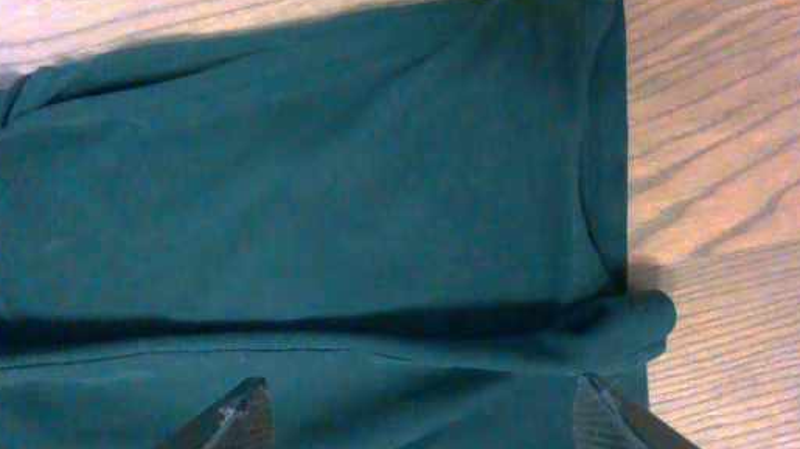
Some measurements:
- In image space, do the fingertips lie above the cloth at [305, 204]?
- no
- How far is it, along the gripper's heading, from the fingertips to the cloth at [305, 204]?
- approximately 19.5 centimetres
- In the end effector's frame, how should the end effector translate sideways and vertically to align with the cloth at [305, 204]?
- 6.6 centimetres left, 3.3 centimetres down
